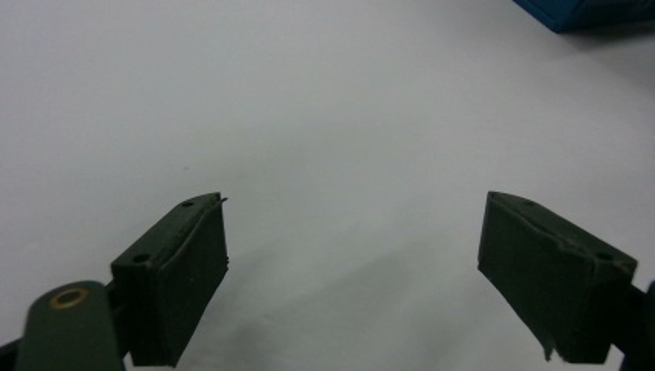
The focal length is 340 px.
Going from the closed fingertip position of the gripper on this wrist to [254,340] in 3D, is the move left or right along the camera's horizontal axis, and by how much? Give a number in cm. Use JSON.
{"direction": "left", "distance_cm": 3.3}

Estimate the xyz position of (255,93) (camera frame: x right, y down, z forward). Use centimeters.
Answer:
(-3.4, -4.5, 16.3)

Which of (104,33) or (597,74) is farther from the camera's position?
(597,74)

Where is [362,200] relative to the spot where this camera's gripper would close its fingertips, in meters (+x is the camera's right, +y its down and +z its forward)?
(0.004, 0.000, 0.025)

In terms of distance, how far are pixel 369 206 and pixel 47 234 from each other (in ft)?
0.37

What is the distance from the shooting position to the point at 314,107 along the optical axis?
164 mm

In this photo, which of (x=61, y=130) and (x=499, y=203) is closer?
(x=499, y=203)

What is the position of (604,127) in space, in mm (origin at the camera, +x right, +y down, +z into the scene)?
(163, -33, 193)

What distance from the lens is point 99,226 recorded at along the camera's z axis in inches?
4.48

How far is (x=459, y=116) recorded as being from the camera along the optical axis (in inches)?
7.00

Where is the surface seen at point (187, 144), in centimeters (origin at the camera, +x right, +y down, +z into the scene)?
(-5.8, -1.7, 13.9)

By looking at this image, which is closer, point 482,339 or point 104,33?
point 482,339

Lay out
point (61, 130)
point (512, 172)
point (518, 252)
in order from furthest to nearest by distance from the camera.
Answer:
point (512, 172) > point (61, 130) > point (518, 252)

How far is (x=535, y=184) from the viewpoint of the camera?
6.24 inches

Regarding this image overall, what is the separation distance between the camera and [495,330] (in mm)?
115

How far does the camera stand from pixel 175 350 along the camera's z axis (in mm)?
64

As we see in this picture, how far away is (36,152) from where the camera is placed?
12.6 centimetres

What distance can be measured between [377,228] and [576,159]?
0.402 ft

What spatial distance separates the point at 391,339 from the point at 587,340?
0.189 feet

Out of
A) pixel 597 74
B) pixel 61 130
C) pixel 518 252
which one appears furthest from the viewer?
pixel 597 74

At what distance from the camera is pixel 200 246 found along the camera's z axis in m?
0.07

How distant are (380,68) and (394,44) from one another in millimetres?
29

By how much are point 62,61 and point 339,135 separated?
0.13m

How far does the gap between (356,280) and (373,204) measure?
0.03m

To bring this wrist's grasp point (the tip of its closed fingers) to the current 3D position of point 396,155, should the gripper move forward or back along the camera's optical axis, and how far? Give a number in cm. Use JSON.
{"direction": "forward", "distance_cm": 4.2}

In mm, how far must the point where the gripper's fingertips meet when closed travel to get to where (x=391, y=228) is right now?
27

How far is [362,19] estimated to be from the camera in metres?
0.22
